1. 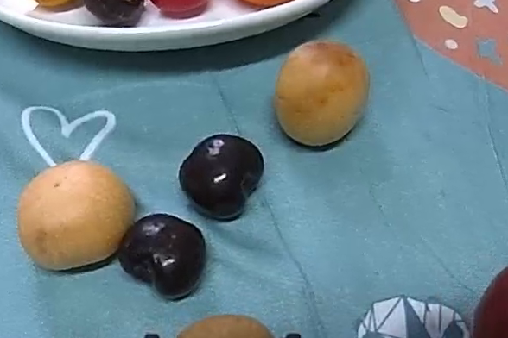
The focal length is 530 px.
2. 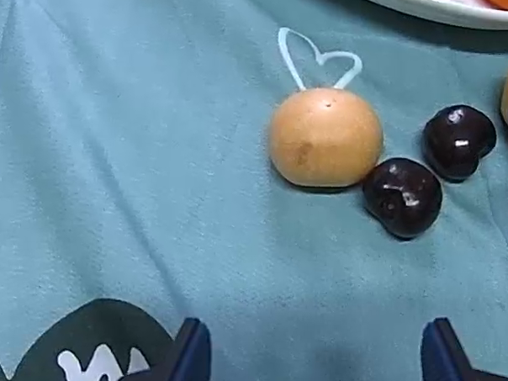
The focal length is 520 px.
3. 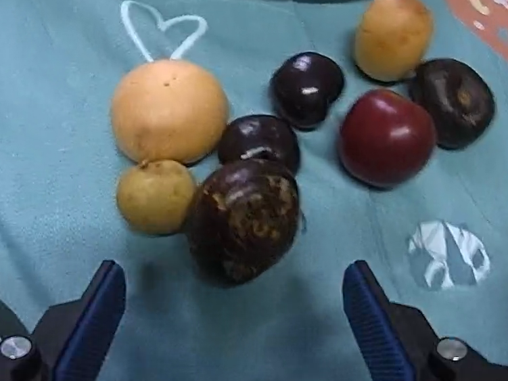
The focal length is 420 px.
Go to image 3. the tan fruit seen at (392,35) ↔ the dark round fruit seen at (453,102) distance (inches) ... 1.7
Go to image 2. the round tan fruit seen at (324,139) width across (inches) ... 1.8
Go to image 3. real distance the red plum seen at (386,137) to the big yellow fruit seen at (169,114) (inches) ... 3.1
